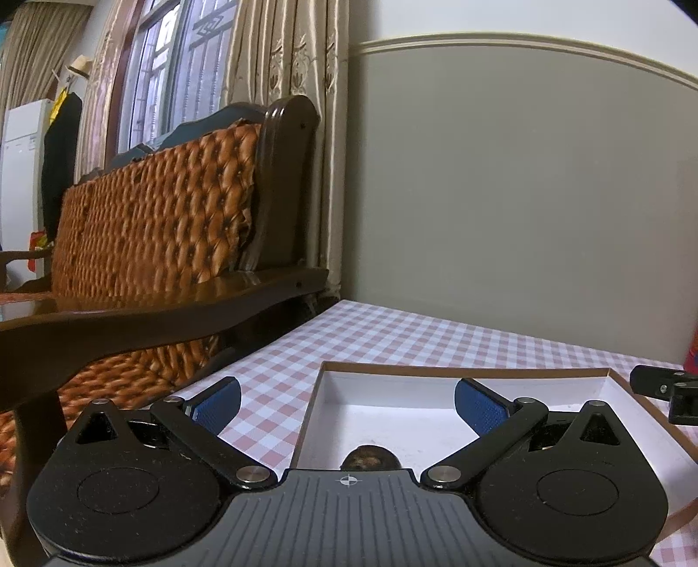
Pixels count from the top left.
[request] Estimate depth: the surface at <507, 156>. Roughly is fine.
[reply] 48 cm
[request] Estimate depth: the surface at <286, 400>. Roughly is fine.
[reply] 31 cm
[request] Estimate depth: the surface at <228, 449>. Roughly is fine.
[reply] 7 cm
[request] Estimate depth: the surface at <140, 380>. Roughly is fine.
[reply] 56 cm
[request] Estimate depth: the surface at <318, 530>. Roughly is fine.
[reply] 5 cm
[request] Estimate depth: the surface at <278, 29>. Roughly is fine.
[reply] 53 cm
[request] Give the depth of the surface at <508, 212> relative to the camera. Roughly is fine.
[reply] 51 cm
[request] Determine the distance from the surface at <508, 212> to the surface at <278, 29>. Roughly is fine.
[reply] 63 cm
